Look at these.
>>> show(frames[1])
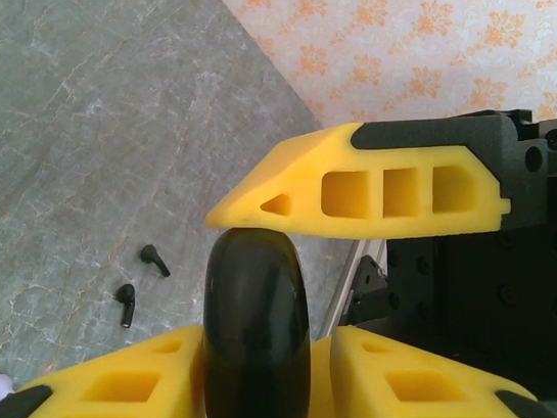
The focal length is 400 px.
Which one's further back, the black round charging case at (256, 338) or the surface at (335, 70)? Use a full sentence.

In this photo, of the black round charging case at (256, 338) and the surface at (335, 70), the more distant one is the surface at (335, 70).

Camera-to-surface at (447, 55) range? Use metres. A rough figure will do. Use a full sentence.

The camera is separated from the surface at (447, 55) by 0.60 metres.

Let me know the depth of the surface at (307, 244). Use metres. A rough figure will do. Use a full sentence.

The surface at (307, 244) sits 0.51 metres from the camera.

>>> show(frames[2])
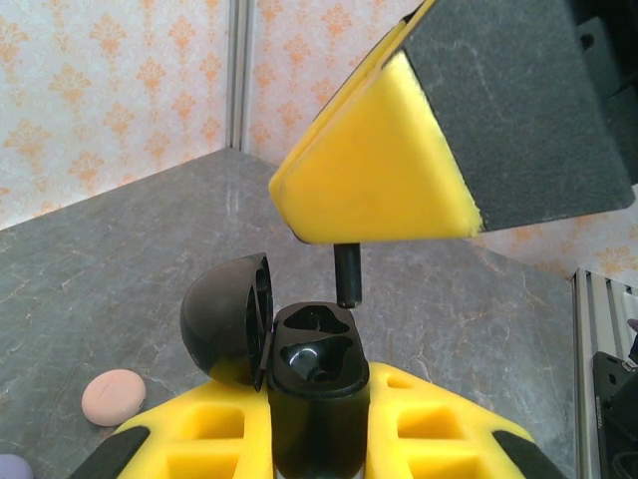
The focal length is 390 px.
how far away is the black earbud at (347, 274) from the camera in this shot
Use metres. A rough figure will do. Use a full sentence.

From the viewpoint of this photo, the black earbud at (347, 274) is 0.09 metres away.

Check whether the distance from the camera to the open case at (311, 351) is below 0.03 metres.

no

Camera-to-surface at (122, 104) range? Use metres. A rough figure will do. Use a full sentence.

From the lens, the surface at (122, 104) is about 0.63 metres away.

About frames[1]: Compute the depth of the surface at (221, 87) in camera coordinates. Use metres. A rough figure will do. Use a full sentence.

From the lens, the surface at (221, 87) is about 0.52 metres away.

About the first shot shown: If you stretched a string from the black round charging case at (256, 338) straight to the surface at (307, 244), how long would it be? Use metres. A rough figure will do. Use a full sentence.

Going straight from the black round charging case at (256, 338) to the surface at (307, 244) covers 0.44 metres.

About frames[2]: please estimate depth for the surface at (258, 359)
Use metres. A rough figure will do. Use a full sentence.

The image puts the surface at (258, 359) at a depth of 0.07 metres.

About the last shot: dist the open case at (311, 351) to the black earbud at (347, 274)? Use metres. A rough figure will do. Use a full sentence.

Taking depth into account, the open case at (311, 351) and the black earbud at (347, 274) are 0.02 metres apart.

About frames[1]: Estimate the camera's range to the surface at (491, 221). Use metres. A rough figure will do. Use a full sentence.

The camera sees the surface at (491, 221) at a depth of 0.09 metres.

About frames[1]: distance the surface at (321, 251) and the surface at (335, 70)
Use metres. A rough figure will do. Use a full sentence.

The surface at (321, 251) and the surface at (335, 70) are 0.33 metres apart.

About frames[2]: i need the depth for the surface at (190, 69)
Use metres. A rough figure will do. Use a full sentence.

The surface at (190, 69) has a depth from the camera of 0.72 metres.

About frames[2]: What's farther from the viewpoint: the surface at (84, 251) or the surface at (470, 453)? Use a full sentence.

Between the surface at (470, 453) and the surface at (84, 251), the one that lies farther from the camera is the surface at (84, 251).

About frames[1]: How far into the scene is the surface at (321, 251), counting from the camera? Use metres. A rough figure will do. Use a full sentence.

Seen from the camera, the surface at (321, 251) lies at a depth of 0.52 metres.

